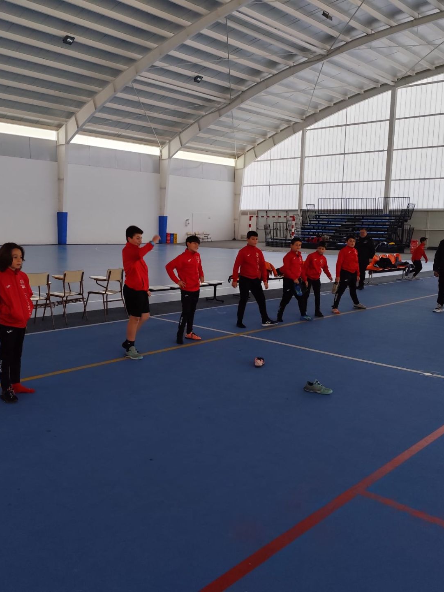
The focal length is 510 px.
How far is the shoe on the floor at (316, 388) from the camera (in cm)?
590.2
